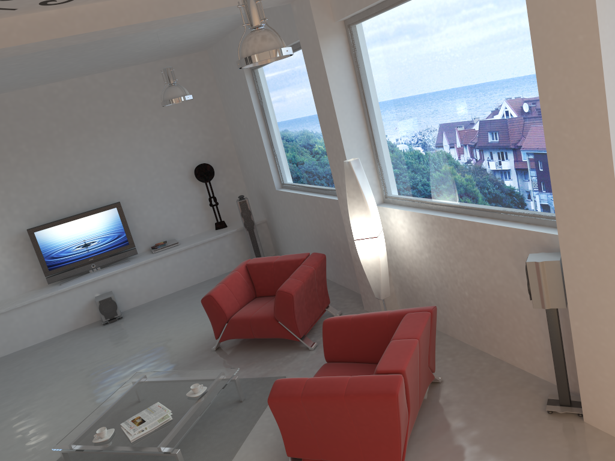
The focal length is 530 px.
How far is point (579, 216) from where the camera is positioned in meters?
2.97

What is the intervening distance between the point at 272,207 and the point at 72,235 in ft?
9.97

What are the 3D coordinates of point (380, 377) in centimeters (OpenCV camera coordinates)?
(44, 89, 321)

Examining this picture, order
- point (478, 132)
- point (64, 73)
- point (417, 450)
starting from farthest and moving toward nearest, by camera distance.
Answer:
point (64, 73), point (478, 132), point (417, 450)

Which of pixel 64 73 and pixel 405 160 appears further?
pixel 64 73

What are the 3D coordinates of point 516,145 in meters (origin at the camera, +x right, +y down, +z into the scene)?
(1.43, -0.58, 3.65)

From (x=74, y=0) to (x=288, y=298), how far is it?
3.11m

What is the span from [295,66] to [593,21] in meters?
4.17

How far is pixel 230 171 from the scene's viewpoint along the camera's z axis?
915cm

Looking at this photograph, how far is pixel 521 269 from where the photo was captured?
12.5 feet

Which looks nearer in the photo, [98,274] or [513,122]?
[513,122]

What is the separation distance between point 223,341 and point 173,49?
428 cm

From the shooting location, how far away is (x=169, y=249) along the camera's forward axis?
8.43 meters

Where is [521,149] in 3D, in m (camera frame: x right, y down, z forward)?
(1.45, -0.55, 3.62)

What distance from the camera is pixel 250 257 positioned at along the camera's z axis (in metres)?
8.86

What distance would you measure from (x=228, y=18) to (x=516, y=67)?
397 cm

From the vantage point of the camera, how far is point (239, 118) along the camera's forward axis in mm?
8383

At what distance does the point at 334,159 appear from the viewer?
544 centimetres

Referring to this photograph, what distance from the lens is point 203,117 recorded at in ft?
29.0

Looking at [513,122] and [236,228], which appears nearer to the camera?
[513,122]

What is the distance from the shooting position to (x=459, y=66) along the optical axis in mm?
3891

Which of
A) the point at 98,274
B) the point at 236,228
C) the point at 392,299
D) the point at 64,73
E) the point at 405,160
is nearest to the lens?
the point at 405,160

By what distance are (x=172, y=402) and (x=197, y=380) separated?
0.33 m
